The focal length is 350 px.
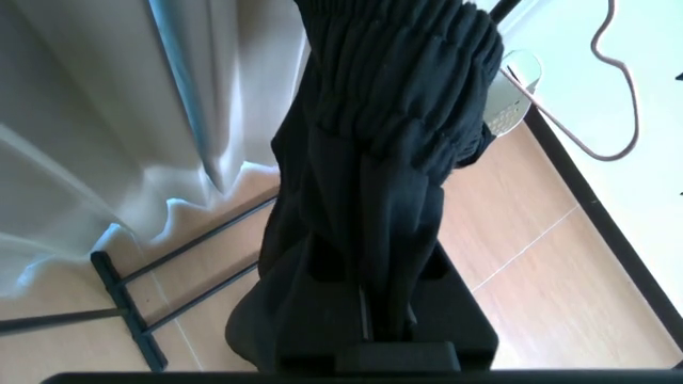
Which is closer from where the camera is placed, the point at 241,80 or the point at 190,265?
the point at 241,80

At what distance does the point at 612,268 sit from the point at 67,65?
197.4 centimetres

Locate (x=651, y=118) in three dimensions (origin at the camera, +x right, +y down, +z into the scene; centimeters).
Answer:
(113.4, -26.7, 124.1)

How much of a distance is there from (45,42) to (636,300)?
209.9 cm

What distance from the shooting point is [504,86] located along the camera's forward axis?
1.312m

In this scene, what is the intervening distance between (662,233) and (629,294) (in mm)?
334

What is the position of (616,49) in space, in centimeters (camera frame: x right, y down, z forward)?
(101.4, -52.2, 125.0)

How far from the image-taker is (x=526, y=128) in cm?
165.2

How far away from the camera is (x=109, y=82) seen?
1.586 ft

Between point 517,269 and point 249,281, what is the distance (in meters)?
1.064

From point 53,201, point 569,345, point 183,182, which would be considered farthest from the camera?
point 569,345

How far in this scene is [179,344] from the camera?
105.1cm

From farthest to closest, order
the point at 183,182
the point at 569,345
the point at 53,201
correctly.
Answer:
the point at 569,345
the point at 183,182
the point at 53,201

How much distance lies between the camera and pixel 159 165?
0.811 metres

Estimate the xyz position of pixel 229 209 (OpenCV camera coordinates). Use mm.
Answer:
(-375, 59, 1204)

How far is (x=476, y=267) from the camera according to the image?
137.4cm

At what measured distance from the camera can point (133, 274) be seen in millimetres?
1067

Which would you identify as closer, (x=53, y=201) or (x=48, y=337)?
(x=53, y=201)

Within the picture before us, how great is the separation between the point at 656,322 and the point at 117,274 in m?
2.148

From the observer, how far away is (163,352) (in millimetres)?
1035

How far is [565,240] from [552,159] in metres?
0.384

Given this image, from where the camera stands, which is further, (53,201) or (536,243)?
(536,243)

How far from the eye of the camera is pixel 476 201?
1465 mm
